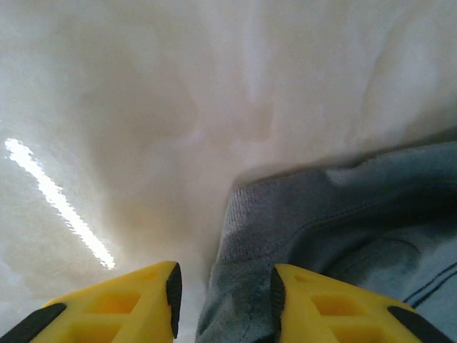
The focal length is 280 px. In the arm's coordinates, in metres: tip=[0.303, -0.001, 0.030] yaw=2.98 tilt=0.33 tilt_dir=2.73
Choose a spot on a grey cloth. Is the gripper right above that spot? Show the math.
Grey cloth: pixel (372, 225)
Where the gripper would land: (220, 262)
Error right in the picture ≈ 0.064 m
Error up in the picture ≈ 0.001 m
Picture right, in the arm's axes = (cos(yaw), sin(yaw)) = (cos(2.98), sin(2.98)) = (-0.987, 0.161)
Picture up, in the arm's axes = (-sin(yaw), cos(yaw)) = (-0.161, -0.987)
Move = error right · picture right + error up · picture up = 0.064 · (-0.987, 0.161) + 0.001 · (-0.161, -0.987) = (-0.063, 0.009) m
New position = tip + move = (0.303, -0.001) + (-0.063, 0.009) = (0.240, 0.008) m
Length of the move = √((-0.063)² + 0.009²) = 0.064 m
Lined up (within 0.02 m)? 0.064 ≥ 0.02, so no
